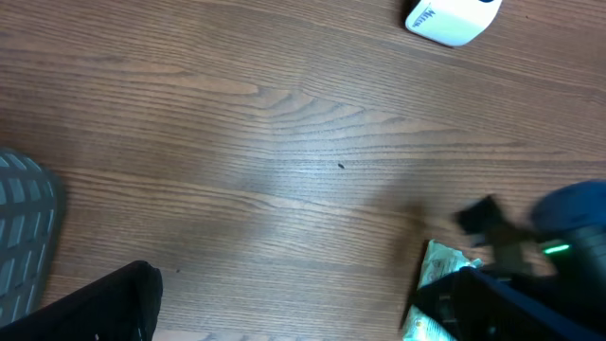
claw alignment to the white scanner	Right 17 centimetres, up 7 centimetres.
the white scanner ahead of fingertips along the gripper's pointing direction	33 centimetres.
